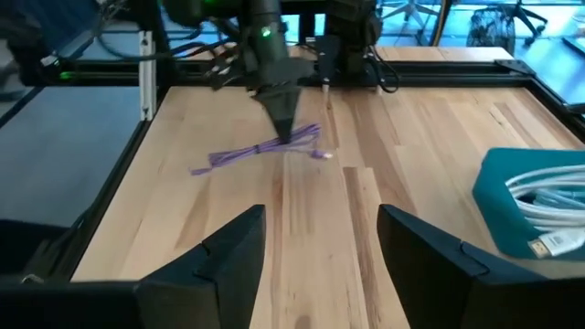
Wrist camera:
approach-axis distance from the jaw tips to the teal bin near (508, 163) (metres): 0.24
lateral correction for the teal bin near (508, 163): right
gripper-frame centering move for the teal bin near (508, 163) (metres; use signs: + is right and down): (0.25, 0.07)
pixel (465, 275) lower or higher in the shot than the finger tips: lower
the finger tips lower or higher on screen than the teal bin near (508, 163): lower
